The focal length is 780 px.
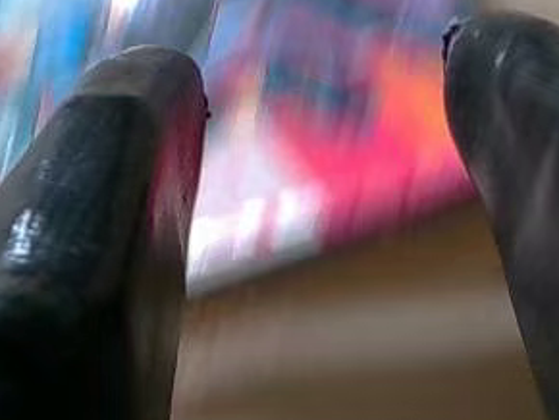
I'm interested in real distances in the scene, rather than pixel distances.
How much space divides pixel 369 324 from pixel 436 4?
90 millimetres

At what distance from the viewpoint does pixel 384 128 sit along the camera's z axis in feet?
0.668

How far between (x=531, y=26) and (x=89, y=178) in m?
0.048

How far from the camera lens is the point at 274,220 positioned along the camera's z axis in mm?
210

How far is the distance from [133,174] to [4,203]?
0.010 m

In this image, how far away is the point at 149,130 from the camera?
0.070 meters

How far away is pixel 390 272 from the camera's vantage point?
8.07 inches

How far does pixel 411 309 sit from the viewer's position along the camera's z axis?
0.673ft

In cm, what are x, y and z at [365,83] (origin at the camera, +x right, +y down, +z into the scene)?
(2.3, -3.5, 20.9)

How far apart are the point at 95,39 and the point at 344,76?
0.087 m

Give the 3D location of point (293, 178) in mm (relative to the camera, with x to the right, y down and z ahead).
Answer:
(4, -9, 210)

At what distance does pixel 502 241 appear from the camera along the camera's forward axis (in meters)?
0.084

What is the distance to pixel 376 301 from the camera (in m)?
0.207

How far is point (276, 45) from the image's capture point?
22.2 cm

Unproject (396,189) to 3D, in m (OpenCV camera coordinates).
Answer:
(0.030, -0.005, 0.200)

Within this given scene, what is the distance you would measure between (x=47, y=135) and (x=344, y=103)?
0.483 ft

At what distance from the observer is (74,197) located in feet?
0.202
